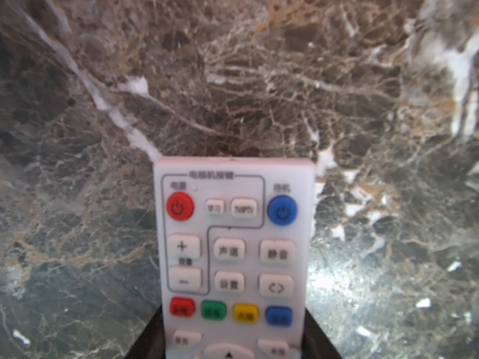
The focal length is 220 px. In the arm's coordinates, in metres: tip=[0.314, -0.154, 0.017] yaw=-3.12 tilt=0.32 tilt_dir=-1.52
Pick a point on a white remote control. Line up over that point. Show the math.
White remote control: at (236, 206)
Going straight down, the gripper lands at: (228, 313)
Error right in the image ≈ 0.003 m
Error up in the image ≈ 0.050 m
Image right, in the arm's axes = (cos(yaw), sin(yaw)) = (cos(-3.12), sin(-3.12)) = (-1.000, -0.022)
Image up, in the arm's axes = (-sin(yaw), cos(yaw)) = (0.022, -1.000)
Move = error right × image right + error up × image up = 0.003 × (-1.000, -0.022) + 0.050 × (0.022, -1.000) = (-0.002, -0.050) m
New position = tip + move = (0.314, -0.154) + (-0.002, -0.050) = (0.312, -0.204) m
Distance to move = √((-0.002)² + (-0.050)²) = 0.050 m
Lined up before moving (within 0.02 m)? 0.050 ≥ 0.02, so no
